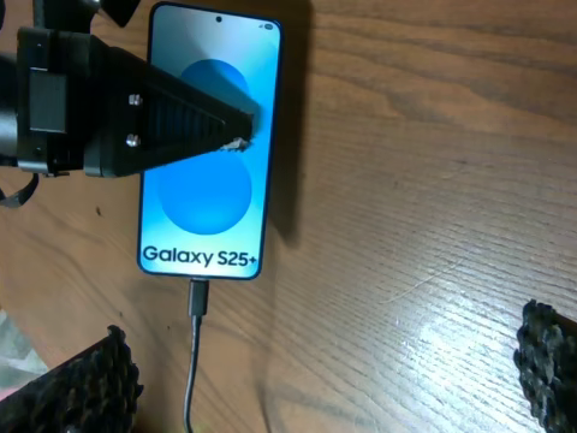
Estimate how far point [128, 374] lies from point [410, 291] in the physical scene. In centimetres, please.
15.8 centimetres.

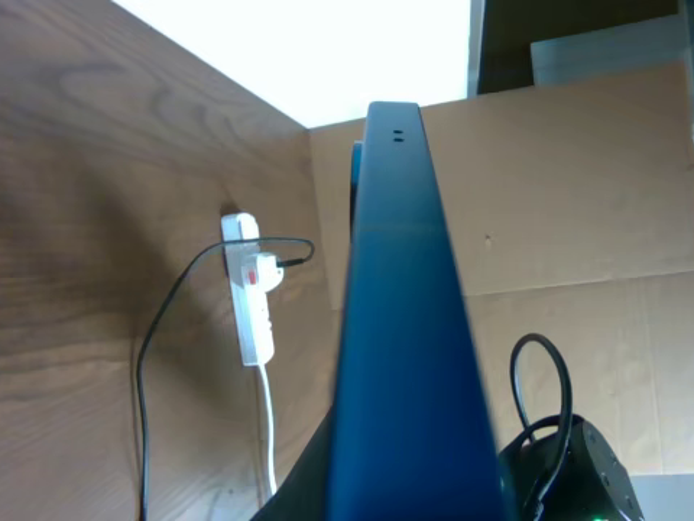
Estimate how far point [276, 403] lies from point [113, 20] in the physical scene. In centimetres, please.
54.3 centimetres.

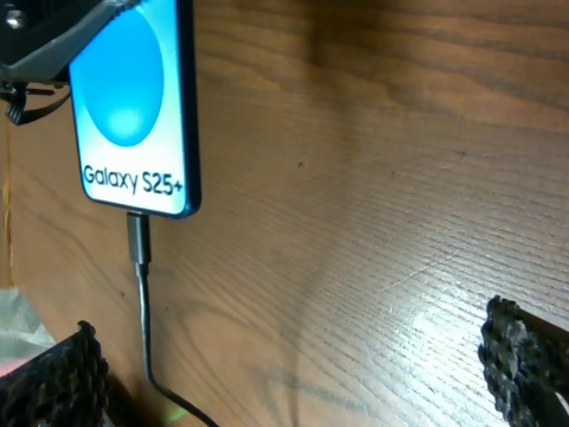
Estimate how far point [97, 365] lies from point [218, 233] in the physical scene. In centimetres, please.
23.0 centimetres.

